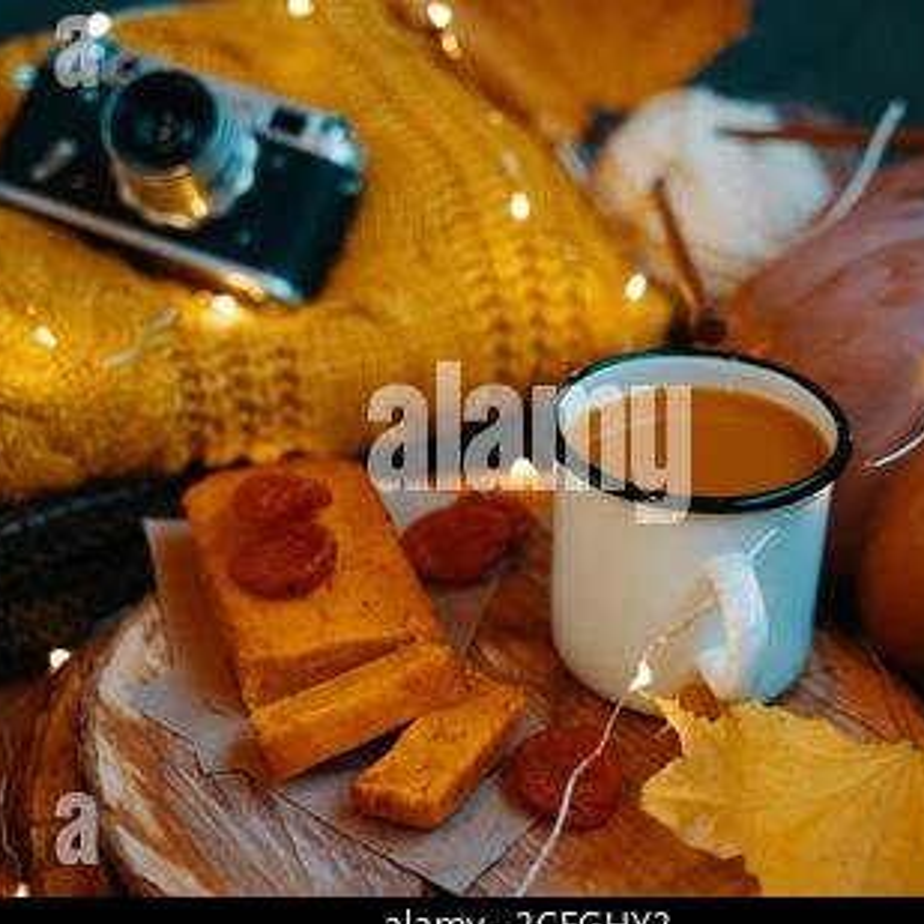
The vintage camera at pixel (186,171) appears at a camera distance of 72.3 centimeters.
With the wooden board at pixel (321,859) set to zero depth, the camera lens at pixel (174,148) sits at 16.1 centimeters.
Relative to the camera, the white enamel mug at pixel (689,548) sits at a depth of 57.0 centimeters.
